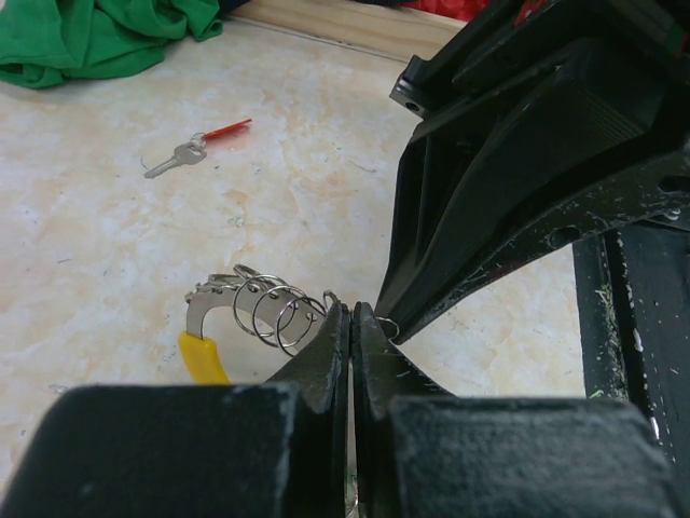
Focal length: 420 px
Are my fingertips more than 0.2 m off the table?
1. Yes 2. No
2. No
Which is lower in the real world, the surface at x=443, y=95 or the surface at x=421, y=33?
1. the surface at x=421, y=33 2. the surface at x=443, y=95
1. the surface at x=421, y=33
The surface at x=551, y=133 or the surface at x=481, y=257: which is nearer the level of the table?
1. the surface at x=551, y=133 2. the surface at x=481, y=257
2. the surface at x=481, y=257
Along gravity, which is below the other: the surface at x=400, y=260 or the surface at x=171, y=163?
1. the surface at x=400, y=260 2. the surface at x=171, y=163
2. the surface at x=171, y=163
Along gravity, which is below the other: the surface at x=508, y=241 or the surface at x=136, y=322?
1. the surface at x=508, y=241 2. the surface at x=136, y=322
2. the surface at x=136, y=322
